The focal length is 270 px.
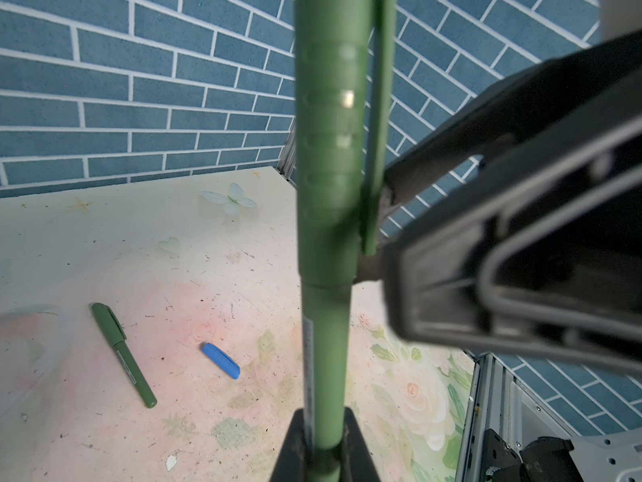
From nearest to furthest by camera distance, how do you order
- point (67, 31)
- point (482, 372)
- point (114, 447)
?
point (114, 447)
point (67, 31)
point (482, 372)

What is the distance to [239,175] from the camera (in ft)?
2.207

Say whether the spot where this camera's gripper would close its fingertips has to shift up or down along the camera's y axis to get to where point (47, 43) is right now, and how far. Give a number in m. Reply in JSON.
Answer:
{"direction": "up", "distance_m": 0.268}

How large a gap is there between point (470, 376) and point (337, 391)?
0.642 meters

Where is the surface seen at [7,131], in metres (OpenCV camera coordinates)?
(-0.384, -0.125, 0.344)

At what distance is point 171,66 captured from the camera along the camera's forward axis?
0.441m

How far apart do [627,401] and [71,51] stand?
1079 millimetres

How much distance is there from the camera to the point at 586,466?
320 mm

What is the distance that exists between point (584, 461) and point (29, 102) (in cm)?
81.0

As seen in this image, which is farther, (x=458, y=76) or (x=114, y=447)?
(x=458, y=76)

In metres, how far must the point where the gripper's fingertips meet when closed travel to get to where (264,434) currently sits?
0.287

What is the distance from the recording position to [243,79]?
1.814 ft

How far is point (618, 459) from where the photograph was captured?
1.001 ft

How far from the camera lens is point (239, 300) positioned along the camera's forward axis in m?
0.429

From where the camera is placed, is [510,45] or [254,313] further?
[510,45]

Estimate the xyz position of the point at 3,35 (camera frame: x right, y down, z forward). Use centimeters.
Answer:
(-33.0, -20.0, 30.1)

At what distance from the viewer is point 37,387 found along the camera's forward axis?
256 mm

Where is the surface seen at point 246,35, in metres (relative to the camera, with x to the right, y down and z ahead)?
(-0.130, -0.333, 0.503)

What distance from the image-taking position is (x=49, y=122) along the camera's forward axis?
0.369m

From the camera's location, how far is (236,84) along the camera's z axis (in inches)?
21.64

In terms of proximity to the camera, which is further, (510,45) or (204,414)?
(510,45)

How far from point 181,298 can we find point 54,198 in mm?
236

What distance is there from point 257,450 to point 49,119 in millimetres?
475

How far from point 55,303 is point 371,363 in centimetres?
45.1

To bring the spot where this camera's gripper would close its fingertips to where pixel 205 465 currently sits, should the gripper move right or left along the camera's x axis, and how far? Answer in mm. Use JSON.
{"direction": "left", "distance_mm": 123}

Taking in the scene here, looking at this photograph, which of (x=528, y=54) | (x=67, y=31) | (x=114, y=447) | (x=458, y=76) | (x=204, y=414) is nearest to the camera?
(x=114, y=447)

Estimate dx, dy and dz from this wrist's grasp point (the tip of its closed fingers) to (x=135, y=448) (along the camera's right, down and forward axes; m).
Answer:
(-0.186, 0.136, 0.166)
